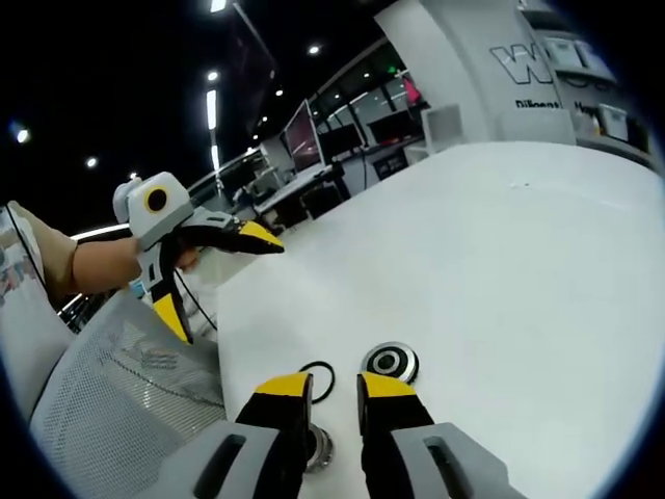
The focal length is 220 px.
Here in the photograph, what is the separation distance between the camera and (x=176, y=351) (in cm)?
22.6

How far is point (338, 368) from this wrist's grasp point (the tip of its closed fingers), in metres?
0.06

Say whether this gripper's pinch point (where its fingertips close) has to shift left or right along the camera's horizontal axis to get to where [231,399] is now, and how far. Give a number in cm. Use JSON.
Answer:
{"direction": "left", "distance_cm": 11.7}

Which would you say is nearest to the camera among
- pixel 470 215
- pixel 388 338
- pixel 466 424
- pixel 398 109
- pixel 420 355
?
pixel 466 424

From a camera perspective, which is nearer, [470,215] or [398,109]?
[470,215]

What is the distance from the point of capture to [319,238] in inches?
18.43

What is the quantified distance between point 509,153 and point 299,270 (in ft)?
2.42

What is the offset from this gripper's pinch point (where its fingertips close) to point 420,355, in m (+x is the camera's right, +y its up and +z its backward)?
(0.064, -0.012, -0.032)

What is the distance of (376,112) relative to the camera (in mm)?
2908

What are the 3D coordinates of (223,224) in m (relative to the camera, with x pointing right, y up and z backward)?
(-0.112, 0.040, -0.200)

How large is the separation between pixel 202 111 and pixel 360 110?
2556mm

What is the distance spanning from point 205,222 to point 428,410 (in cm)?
25.9

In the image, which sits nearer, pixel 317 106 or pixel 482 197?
pixel 482 197

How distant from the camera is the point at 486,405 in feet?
0.31

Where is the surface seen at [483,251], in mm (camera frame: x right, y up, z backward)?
(176, 15, -218)

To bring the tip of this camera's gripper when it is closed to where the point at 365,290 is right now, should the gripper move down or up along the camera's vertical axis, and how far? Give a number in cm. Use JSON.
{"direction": "up", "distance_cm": 3.0}

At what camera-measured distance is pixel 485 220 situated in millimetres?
262

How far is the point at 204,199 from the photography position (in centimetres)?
390.5

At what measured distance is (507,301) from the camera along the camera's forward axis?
0.494 ft

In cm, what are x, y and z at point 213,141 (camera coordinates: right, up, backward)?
(-220.0, 220.6, -309.6)

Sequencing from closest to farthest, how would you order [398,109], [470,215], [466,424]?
1. [466,424]
2. [470,215]
3. [398,109]

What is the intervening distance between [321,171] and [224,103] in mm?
3186

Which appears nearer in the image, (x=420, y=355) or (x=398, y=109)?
(x=420, y=355)

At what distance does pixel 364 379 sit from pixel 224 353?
0.819ft

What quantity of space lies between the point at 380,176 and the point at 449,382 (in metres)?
2.06

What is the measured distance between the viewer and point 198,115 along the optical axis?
2217 millimetres

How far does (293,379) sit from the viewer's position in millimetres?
96
